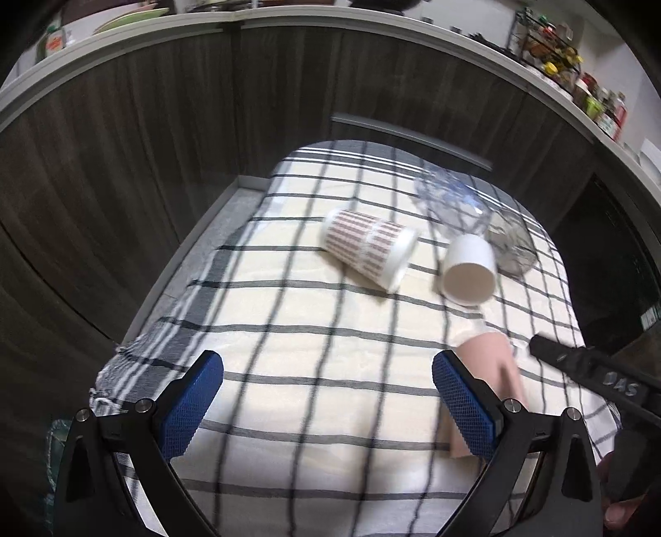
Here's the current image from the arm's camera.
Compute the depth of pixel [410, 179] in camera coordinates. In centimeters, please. 41.2 centimeters
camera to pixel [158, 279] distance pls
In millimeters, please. 676 millimeters
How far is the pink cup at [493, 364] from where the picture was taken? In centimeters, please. 16.8 centimeters
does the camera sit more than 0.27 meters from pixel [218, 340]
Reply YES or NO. NO
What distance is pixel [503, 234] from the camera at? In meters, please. 0.301 meters
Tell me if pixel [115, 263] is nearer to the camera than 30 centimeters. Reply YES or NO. NO
